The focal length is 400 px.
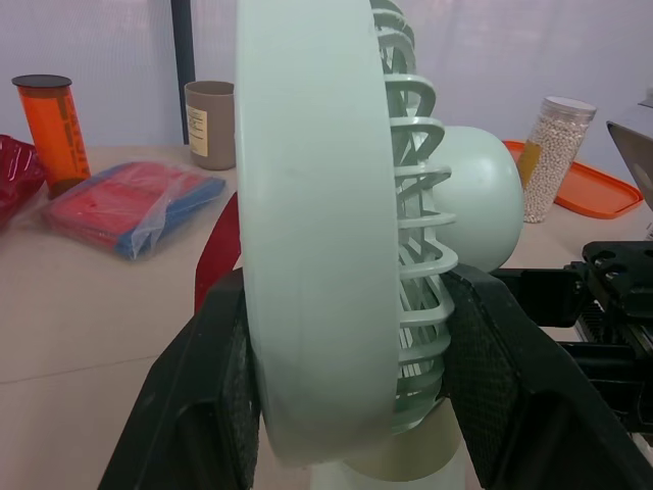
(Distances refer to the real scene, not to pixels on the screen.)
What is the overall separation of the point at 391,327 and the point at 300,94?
4.0cm

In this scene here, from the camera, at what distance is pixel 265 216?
6.0 centimetres

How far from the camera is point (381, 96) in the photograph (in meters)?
0.065

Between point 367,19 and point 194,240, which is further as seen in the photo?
point 194,240

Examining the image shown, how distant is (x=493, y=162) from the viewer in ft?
0.382

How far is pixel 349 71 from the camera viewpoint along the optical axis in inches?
2.58

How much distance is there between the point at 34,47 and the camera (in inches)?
21.71

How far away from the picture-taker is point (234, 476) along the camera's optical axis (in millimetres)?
63

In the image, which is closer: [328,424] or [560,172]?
[328,424]

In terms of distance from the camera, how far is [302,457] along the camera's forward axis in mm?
76

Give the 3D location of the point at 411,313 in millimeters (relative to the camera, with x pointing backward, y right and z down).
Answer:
(-74, 16, 13)

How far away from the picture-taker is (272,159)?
0.061 metres

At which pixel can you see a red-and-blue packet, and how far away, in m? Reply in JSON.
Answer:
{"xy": [128, 199], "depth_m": 0.390}

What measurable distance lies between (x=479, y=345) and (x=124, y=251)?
0.339 meters

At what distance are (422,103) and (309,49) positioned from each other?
28 mm

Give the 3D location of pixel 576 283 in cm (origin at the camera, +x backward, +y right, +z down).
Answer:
(-14.9, 9.5, 1.4)

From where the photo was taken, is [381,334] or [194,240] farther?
[194,240]
